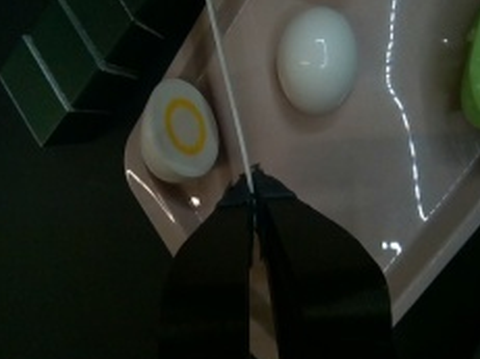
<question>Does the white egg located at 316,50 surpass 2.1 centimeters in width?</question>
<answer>yes</answer>
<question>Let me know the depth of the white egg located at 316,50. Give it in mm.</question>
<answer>152 millimeters</answer>
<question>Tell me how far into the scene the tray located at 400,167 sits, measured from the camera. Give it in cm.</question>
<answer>17.0 centimeters</answer>
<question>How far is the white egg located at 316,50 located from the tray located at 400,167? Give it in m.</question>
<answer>0.066 meters</answer>
